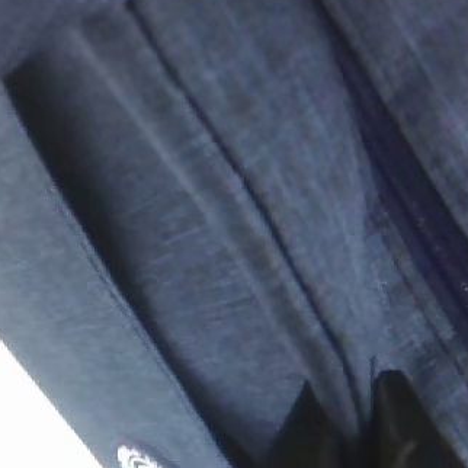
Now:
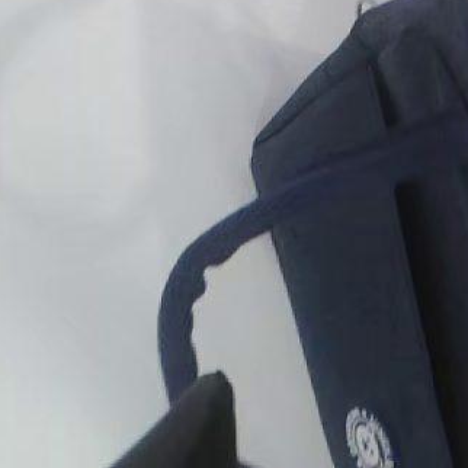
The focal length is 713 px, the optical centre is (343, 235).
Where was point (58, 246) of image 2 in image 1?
out of view
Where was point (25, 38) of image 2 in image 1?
out of view
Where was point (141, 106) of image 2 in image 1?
out of view
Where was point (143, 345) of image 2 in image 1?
out of view
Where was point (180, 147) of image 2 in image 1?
out of view
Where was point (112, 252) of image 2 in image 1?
out of view
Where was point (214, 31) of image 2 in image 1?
out of view
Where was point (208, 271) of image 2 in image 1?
out of view
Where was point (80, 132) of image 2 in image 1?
out of view
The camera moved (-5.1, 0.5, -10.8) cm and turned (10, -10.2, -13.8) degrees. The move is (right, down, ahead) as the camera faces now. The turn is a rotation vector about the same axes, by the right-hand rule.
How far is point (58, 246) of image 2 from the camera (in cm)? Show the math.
Match in image 1: out of view, so can't triangulate
Estimated depth ~ 35.7 cm
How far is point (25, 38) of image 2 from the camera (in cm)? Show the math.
Match in image 1: out of view, so can't triangulate
Estimated depth ~ 36.2 cm
